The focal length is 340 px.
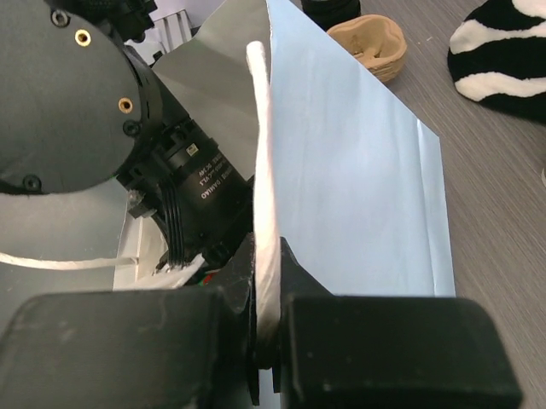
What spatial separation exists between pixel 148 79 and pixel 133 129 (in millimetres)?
22

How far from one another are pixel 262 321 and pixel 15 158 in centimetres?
9.1

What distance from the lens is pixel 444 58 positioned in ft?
1.669

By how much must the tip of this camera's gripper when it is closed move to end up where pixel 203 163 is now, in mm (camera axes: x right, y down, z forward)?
(-36, -41, 35)

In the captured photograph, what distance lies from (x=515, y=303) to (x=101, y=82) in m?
0.426

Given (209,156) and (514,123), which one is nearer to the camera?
(209,156)

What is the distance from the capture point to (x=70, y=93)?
0.104 meters

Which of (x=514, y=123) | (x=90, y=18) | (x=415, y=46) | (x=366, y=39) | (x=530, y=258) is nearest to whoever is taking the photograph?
(x=90, y=18)

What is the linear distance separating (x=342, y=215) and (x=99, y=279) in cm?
40.5

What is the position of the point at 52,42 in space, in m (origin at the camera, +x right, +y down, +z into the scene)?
(-0.068, -0.050, 0.102)

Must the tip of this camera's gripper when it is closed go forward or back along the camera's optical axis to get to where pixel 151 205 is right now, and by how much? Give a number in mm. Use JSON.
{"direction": "forward", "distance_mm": 39}

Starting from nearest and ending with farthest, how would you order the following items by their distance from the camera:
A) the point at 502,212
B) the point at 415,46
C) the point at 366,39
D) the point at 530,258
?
the point at 530,258 < the point at 502,212 < the point at 366,39 < the point at 415,46

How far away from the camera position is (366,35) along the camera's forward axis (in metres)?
0.485

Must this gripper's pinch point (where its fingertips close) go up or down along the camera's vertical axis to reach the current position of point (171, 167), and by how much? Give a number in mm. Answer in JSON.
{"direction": "up", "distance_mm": 37}

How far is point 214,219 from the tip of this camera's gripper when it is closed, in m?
0.047

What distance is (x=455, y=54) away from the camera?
0.480 metres

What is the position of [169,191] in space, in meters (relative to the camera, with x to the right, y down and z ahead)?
(-0.056, -0.007, 0.178)

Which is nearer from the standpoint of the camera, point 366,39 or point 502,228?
point 502,228

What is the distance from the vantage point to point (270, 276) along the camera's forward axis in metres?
0.097

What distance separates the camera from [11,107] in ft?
0.330

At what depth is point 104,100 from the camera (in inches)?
4.23

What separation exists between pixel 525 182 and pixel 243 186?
1.261ft

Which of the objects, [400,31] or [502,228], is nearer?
[502,228]

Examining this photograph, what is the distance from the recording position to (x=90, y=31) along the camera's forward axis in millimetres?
105

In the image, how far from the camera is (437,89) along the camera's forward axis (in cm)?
48.8

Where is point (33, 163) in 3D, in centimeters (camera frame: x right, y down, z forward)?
(-7.6, -1.3, 10.5)

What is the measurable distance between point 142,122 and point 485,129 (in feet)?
1.547
